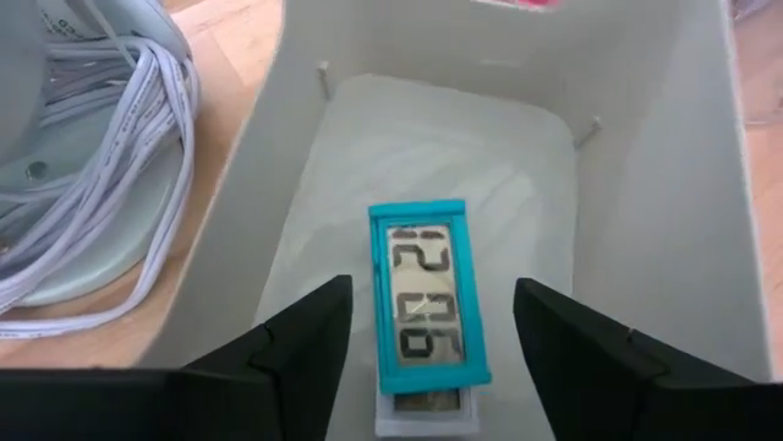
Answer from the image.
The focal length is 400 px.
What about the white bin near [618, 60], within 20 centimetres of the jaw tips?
yes

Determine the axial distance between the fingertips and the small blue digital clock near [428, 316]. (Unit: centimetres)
approximately 1.4 centimetres

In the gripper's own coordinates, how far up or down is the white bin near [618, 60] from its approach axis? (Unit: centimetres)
6.3 centimetres up

